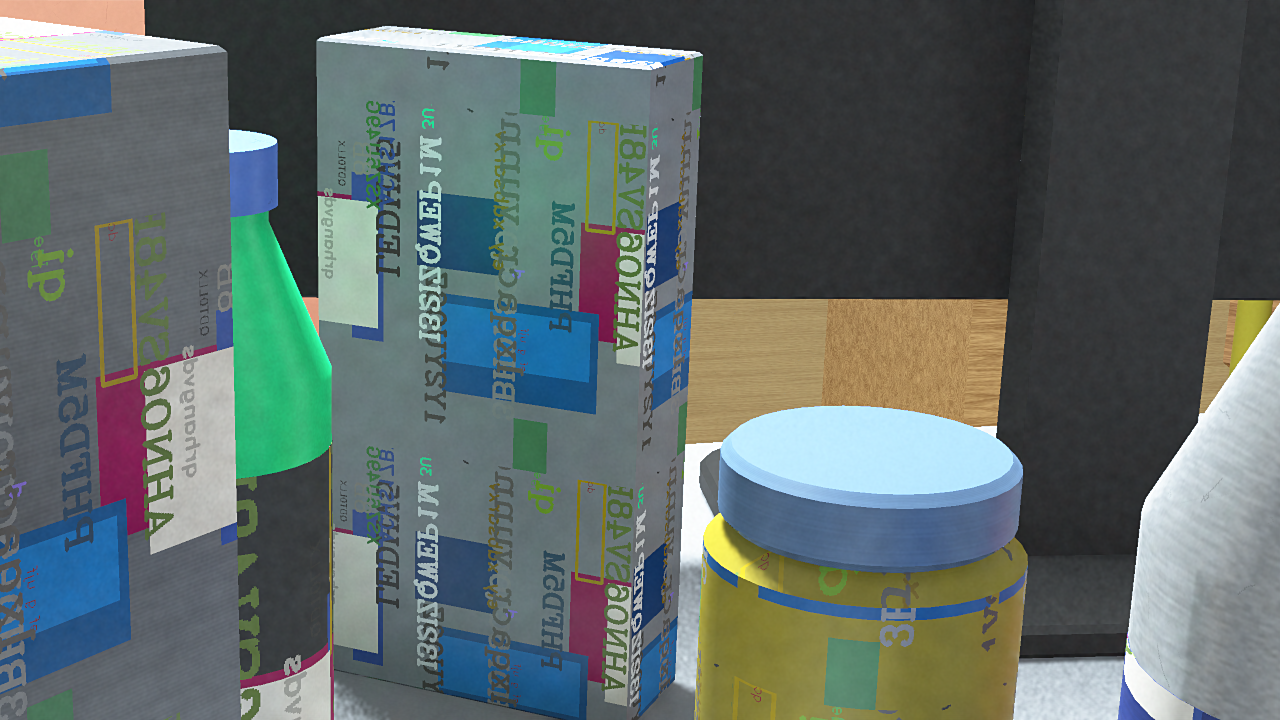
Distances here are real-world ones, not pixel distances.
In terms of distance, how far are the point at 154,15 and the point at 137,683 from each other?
1.064 feet

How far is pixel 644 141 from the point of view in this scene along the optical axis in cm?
45.8

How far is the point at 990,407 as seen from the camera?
8.709 ft

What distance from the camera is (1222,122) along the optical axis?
573mm

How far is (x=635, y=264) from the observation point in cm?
46.6

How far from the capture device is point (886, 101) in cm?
58.5

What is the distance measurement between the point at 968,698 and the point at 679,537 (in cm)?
16.5

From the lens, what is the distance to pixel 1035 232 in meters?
0.581

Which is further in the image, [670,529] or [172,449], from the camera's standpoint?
[670,529]

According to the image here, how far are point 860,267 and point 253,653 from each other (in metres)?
0.259

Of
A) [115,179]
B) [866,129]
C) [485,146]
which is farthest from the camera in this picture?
[866,129]

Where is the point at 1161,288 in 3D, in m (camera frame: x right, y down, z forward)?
(0.156, -0.021, 0.585)

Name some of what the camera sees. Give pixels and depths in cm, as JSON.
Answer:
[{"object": "jar", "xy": [861, 570], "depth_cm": 35.3}]

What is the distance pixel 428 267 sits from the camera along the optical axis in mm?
487

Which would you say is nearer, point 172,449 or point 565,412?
point 172,449

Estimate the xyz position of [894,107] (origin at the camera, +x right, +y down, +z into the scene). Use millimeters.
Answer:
(76, -76, 586)

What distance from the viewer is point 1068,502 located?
1.968 feet
